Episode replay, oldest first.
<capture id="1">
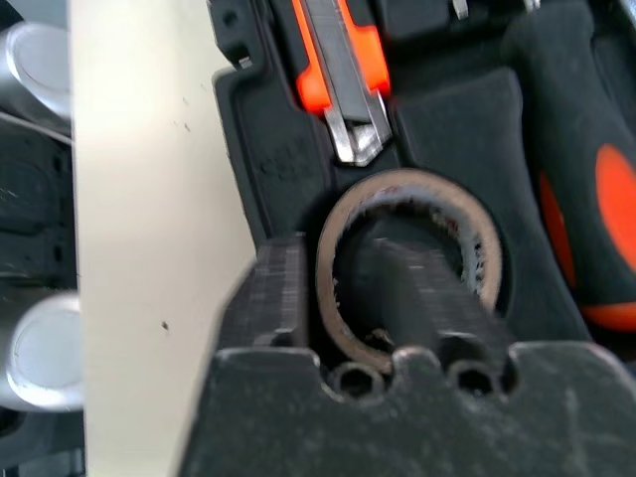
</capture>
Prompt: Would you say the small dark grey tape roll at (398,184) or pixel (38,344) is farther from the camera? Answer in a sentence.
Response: Of the small dark grey tape roll at (398,184) and pixel (38,344), the one sitting further away is pixel (38,344).

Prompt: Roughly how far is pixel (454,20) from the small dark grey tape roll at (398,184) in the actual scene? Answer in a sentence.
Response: The direct distance between pixel (454,20) and the small dark grey tape roll at (398,184) works out to 63 mm.

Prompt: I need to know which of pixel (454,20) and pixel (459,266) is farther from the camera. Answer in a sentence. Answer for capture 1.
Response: Comparing how far pixel (454,20) and pixel (459,266) are from the camera, the farther is pixel (454,20).

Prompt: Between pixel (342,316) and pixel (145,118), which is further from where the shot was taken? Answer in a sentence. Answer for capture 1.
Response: Ranking pixel (145,118) and pixel (342,316) by depth, the farther comes out as pixel (145,118).

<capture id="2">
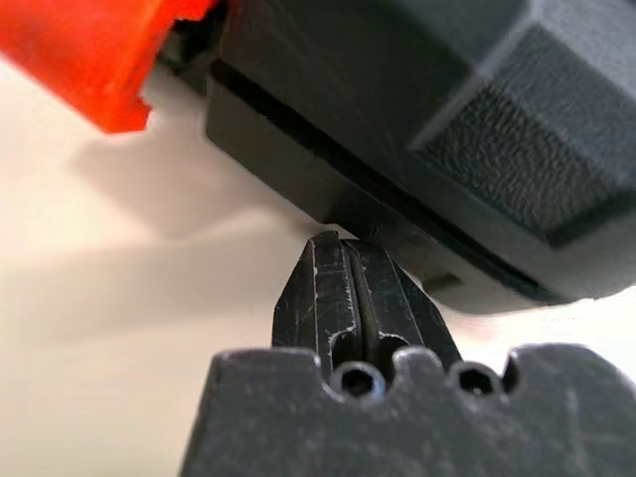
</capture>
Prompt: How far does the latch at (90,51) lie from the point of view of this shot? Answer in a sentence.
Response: The distance between the camera and the latch at (90,51) comes out to 58 mm.

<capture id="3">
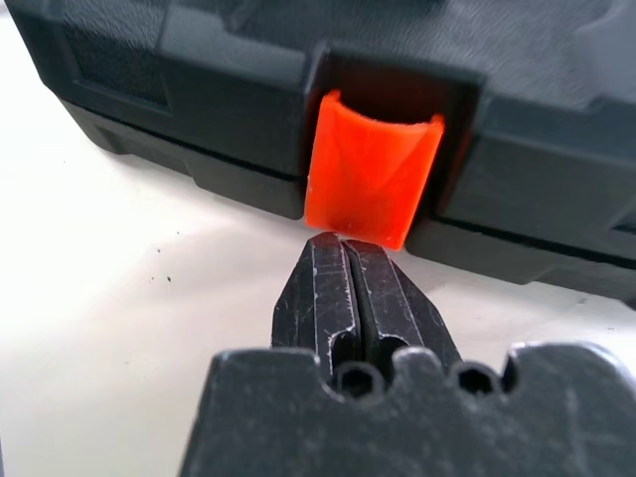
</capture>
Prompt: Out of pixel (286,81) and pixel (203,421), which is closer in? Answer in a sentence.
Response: Comparing how far pixel (286,81) and pixel (203,421) are from the camera, the nearer is pixel (203,421).

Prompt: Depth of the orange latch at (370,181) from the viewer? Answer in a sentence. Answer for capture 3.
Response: The orange latch at (370,181) is at a depth of 87 mm.

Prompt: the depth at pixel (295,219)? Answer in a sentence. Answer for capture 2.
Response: The distance between the lens and pixel (295,219) is 103 mm.

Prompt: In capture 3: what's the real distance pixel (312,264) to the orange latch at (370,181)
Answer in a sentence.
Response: The segment joining pixel (312,264) and the orange latch at (370,181) has a length of 24 mm.

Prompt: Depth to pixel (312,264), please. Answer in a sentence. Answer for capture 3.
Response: From where the picture was taken, pixel (312,264) is about 77 mm away.

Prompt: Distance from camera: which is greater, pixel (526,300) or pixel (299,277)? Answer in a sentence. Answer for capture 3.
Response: Of pixel (526,300) and pixel (299,277), the camera is farther from pixel (526,300).

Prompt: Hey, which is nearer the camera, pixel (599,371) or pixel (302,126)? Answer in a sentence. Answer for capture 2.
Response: Of pixel (302,126) and pixel (599,371), the one nearer the lens is pixel (599,371).

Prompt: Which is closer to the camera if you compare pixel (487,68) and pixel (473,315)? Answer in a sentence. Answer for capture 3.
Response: Looking at pixel (487,68) and pixel (473,315), the camera sits closer to pixel (487,68).

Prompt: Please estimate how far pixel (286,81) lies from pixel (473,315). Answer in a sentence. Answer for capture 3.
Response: The straight-line distance between pixel (286,81) and pixel (473,315) is 81 mm.

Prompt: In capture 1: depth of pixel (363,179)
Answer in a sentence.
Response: Measured from the camera, pixel (363,179) is 118 mm away.

